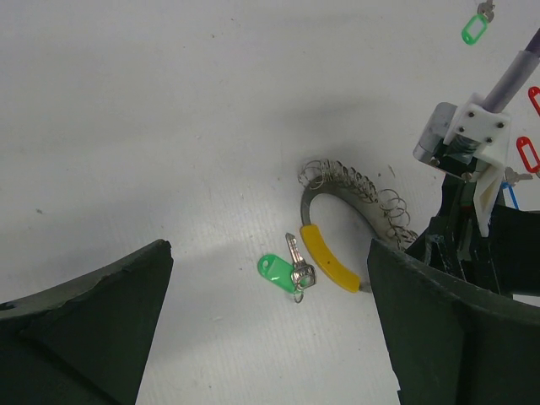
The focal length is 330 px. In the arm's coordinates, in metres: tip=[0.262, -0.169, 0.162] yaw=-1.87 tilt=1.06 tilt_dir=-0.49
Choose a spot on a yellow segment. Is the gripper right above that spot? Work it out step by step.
Yellow segment: at (340, 274)
Going straight down, the gripper lands at: (217, 250)
Error right in the picture ≈ 0.116 m
Error up in the picture ≈ -0.021 m
Picture right, in the arm's axes = (cos(yaw), sin(yaw)) = (cos(-1.87), sin(-1.87)) = (-0.295, -0.956)
Picture up, in the arm's axes = (-sin(yaw), cos(yaw)) = (0.956, -0.295)
Move = error right × picture right + error up × picture up = 0.116 × (-0.295, -0.956) + (-0.021) × (0.956, -0.295) = (-0.054, -0.105) m
New position = tip + move = (0.262, -0.169) + (-0.054, -0.105) = (0.208, -0.274) m
Distance to move = √((-0.054)² + (-0.105)²) = 0.118 m
Lined up (within 0.02 m)? 0.118 ≥ 0.02, so no
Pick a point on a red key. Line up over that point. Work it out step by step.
Red key: at (524, 143)
Going straight down, the gripper lands at: (217, 250)
Error right in the picture ≈ 0.378 m
Error up in the picture ≈ 0.139 m
Picture right, in the arm's axes = (cos(yaw), sin(yaw)) = (cos(-1.87), sin(-1.87)) = (-0.295, -0.956)
Picture up, in the arm's axes = (-sin(yaw), cos(yaw)) = (0.956, -0.295)
Move = error right × picture right + error up × picture up = 0.378 × (-0.295, -0.956) + 0.139 × (0.956, -0.295) = (0.021, -0.402) m
New position = tip + move = (0.262, -0.169) + (0.021, -0.402) = (0.283, -0.571) m
Distance to move = √(0.021² + (-0.402)²) = 0.403 m
Lined up before moving (within 0.02 m)? 0.403 ≥ 0.02, so no
